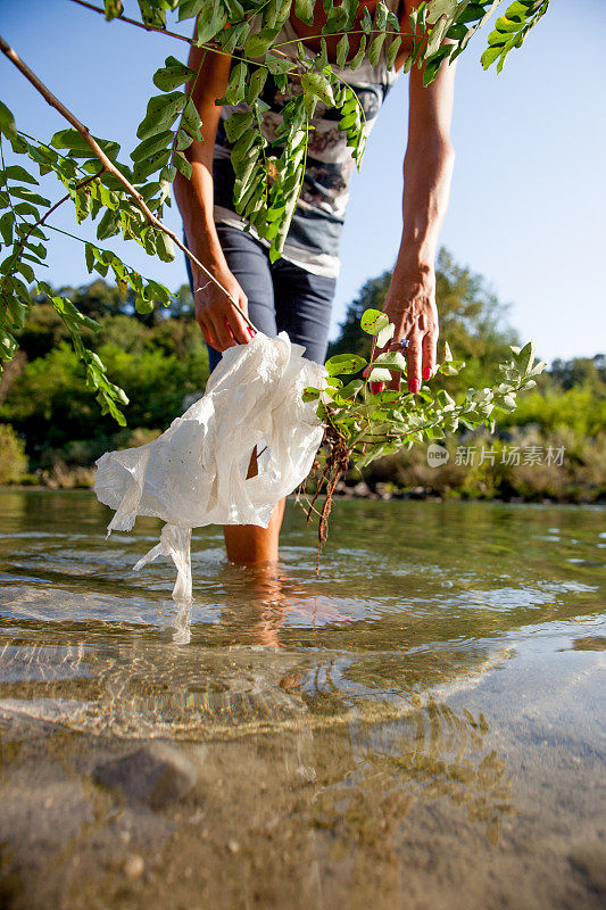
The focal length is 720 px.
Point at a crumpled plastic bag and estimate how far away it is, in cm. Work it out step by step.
Pixel: (220, 453)
Edges: (108, 535), (317, 364)
Span in pixels = √((317 - 108)² + (535 - 364)²) = 270 px
Physical span ≈ 42.7 cm
Distance = focal length · physical span / span in pixels = 720 · 42.7 / 270 = 113.9 cm
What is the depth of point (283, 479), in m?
1.185
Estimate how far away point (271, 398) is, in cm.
118.0
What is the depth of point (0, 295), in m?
1.228
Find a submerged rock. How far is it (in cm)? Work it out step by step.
Pixel: (149, 775)
Edges: (93, 775), (197, 776)
Span in pixels = √((197 - 93)² + (776 - 775)²) = 104 px
Physical span ≈ 9.3 cm
Distance = focal length · physical span / span in pixels = 720 · 9.3 / 104 = 64.4 cm
